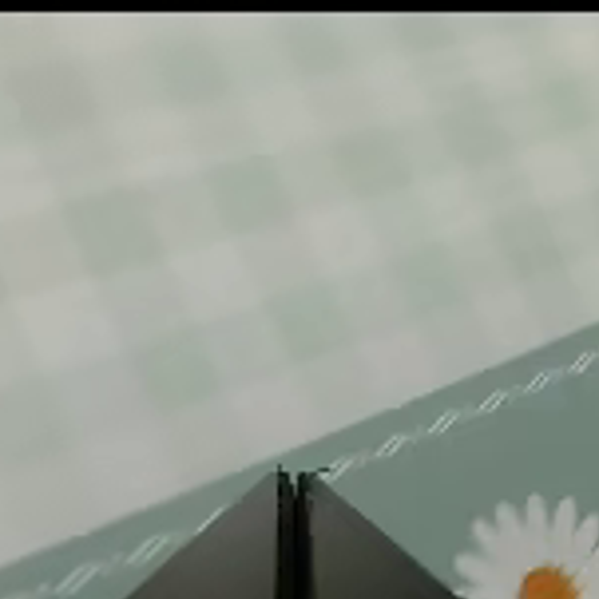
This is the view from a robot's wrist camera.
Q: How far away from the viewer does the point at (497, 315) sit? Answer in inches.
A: 21.5 inches
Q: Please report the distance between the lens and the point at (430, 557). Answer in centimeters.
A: 48.8 centimeters
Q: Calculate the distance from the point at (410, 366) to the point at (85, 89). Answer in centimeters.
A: 22.1 centimeters
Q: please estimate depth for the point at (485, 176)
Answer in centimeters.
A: 56.6 centimeters
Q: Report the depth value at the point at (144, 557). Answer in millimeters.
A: 433 millimeters
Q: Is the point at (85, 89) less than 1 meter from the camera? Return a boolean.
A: true
